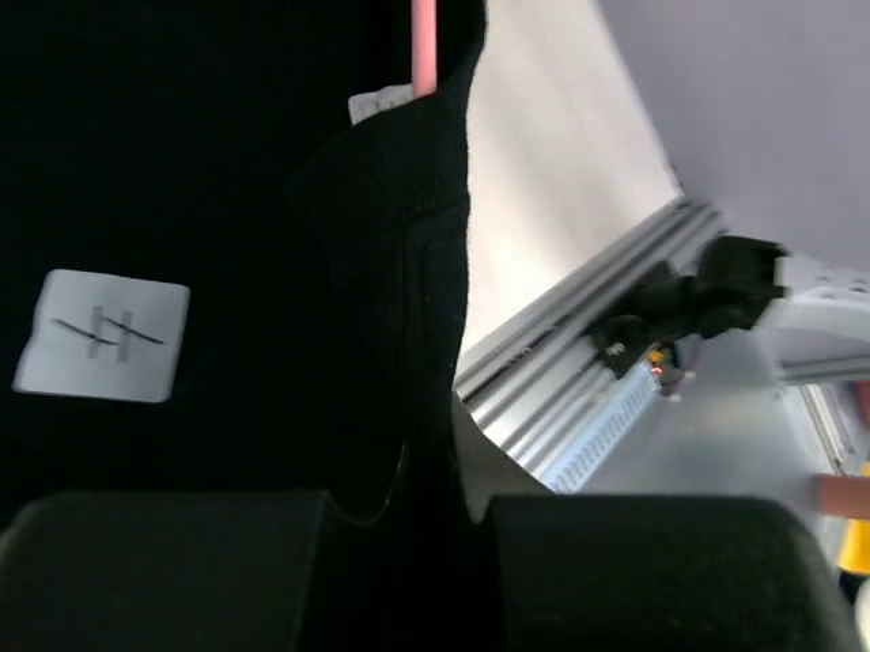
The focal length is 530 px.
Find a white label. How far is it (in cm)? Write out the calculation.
Location: (106, 332)
Endpoints: (92, 396), (110, 276)
Size in pixels = sqrt((110 - 92)^2 + (396 - 276)^2) = 121 px
Actual size: about 7.1 cm
Distance from the camera = focal length * actual size / size in pixels = 530 * 7.1 / 121 = 31.1 cm
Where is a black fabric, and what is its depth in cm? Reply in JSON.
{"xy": [182, 148], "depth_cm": 32.5}
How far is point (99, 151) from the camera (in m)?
0.31
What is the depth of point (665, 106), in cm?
78.4
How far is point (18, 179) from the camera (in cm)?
28.5
